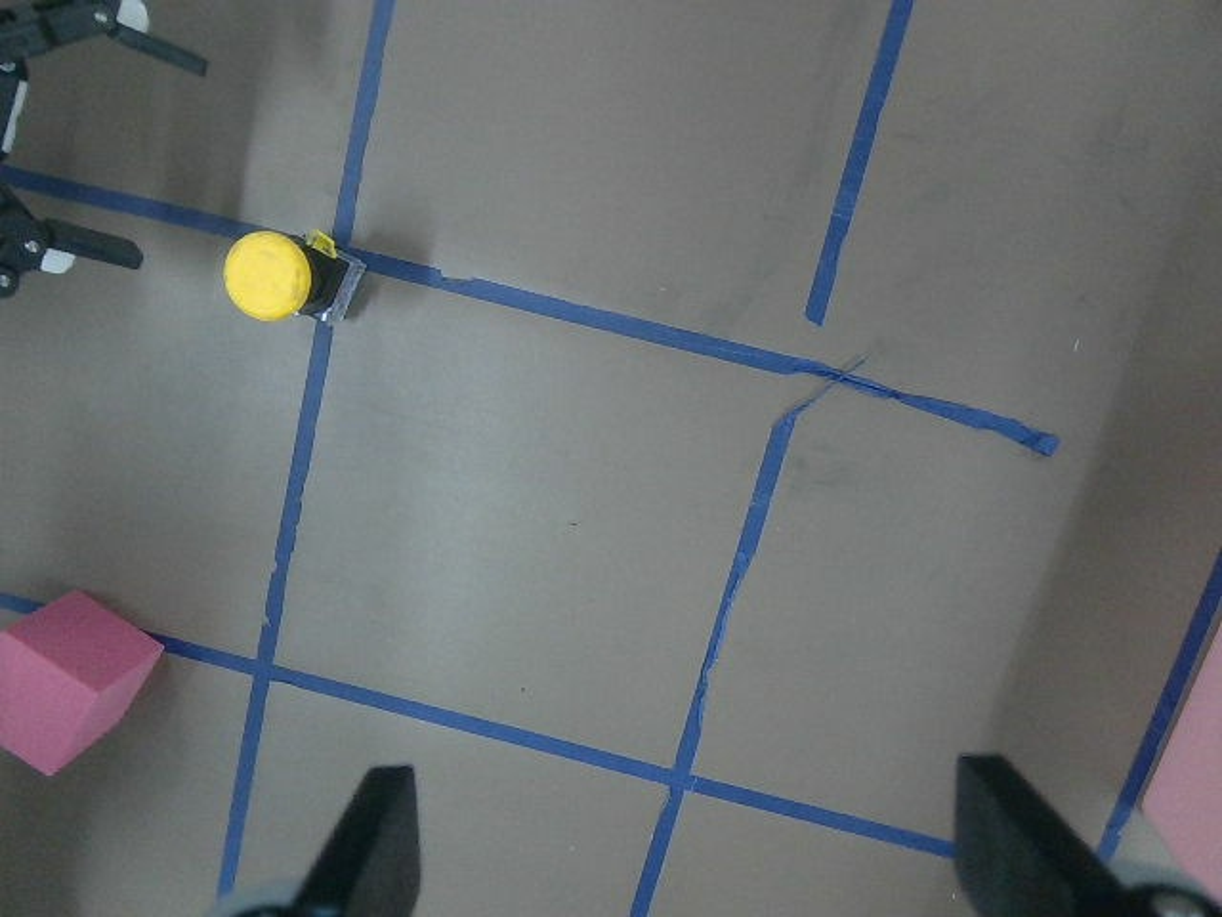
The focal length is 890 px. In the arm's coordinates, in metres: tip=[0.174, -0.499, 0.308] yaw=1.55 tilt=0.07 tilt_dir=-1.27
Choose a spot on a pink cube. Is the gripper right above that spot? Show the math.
Pink cube: at (73, 660)
Spot straight below the gripper: (680, 497)
Gap right in the picture ≈ -0.316 m
Gap up in the picture ≈ -0.076 m
Picture right, in the arm's axes = (cos(yaw), sin(yaw)) = (cos(1.55), sin(1.55)) = (0.021, 1.000)
Picture up, in the arm's axes = (-sin(yaw), cos(yaw)) = (-1.000, 0.021)
Move = gap right × picture right + gap up × picture up = -0.316 × (0.021, 1.000) + (-0.076) × (-1.000, 0.021) = (0.069, -0.318) m
Goal = tip + move = (0.174, -0.499) + (0.069, -0.318) = (0.243, -0.817) m
Distance to move = √(0.069² + (-0.318)²) = 0.325 m
Lined up (within 0.02 m)? 0.325 ≥ 0.02, so no
